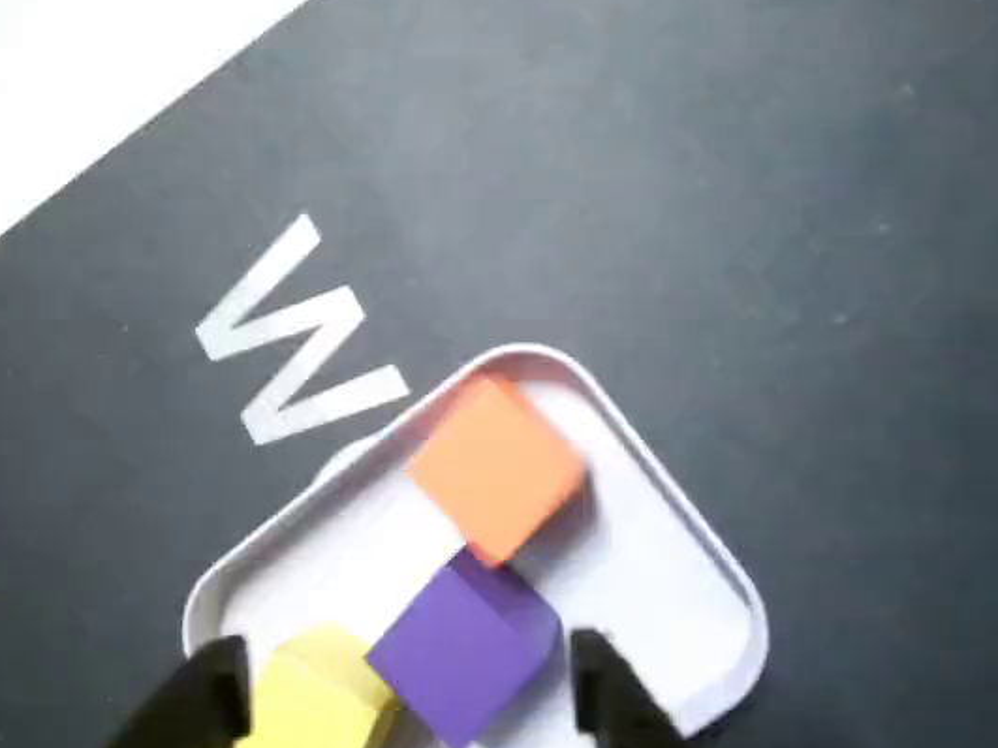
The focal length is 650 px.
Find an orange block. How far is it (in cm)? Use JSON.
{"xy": [499, 465], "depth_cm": 12.2}
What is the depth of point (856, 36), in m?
0.137
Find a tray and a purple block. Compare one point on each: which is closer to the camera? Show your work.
Tray: pixel (677, 587), depth ≈ 13.9 cm
Purple block: pixel (459, 653), depth ≈ 11.8 cm
Compare the depths: 11.8 < 13.9
Closer: purple block
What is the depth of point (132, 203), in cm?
16.2
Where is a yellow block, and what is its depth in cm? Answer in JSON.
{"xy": [318, 716], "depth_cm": 12.2}
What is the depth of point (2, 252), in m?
0.168
